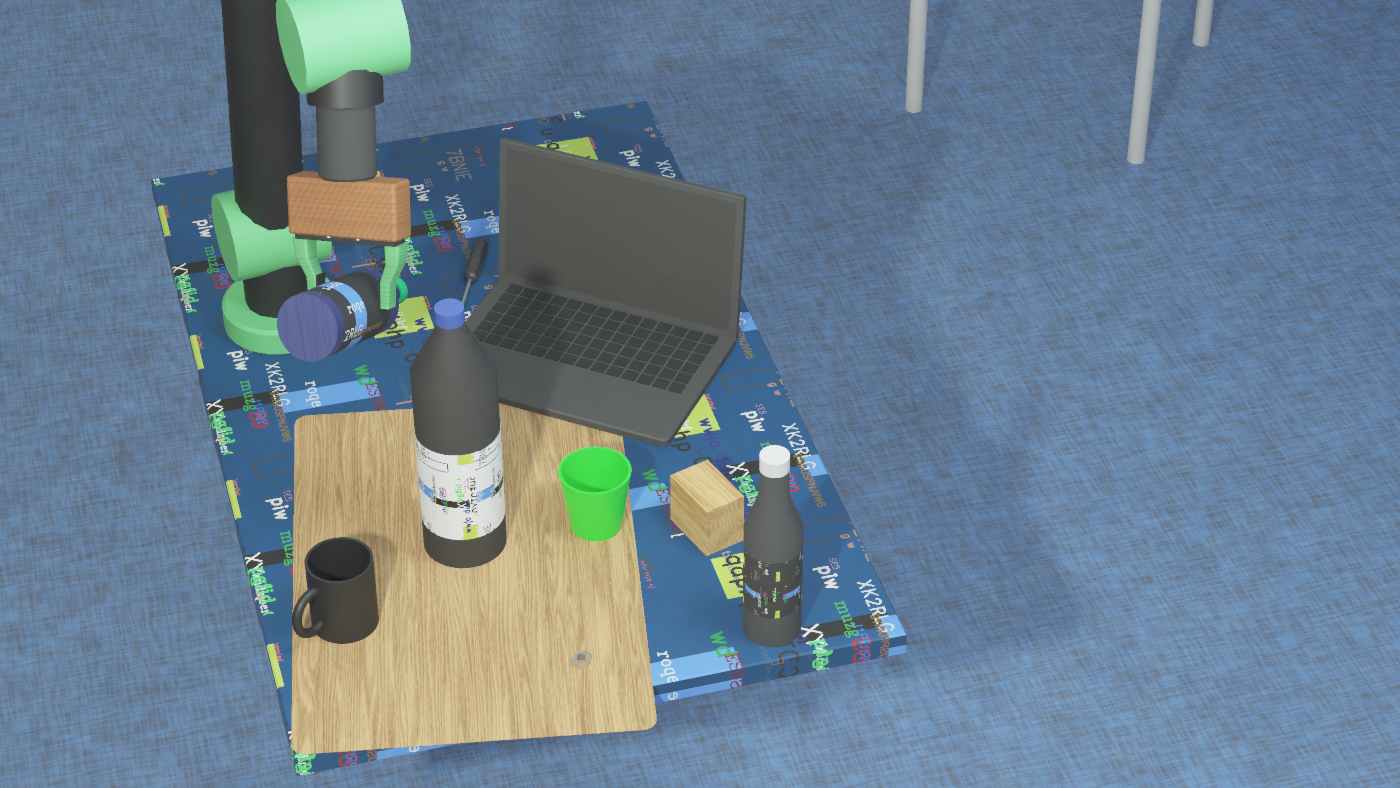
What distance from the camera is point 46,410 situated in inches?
173.11

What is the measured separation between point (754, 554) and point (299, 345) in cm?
50.5

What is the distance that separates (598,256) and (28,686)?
1042mm

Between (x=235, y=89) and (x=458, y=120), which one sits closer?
(x=235, y=89)

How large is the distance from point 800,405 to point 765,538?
4.608ft

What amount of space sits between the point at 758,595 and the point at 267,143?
0.75 metres

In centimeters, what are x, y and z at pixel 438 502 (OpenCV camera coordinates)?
(-27.0, 11.2, 313.5)

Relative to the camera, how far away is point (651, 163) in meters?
3.77

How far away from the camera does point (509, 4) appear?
525.6 cm

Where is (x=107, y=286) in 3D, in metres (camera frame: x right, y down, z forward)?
(-0.904, -0.164, 4.629)

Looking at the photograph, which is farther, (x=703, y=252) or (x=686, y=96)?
(x=686, y=96)

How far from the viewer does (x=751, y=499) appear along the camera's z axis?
3.27 meters

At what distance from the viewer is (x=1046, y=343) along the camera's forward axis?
4513 mm

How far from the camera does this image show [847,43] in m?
5.16

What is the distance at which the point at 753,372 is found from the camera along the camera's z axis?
3441 mm

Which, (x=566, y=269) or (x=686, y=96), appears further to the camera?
(x=686, y=96)

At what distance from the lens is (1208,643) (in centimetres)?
401.2
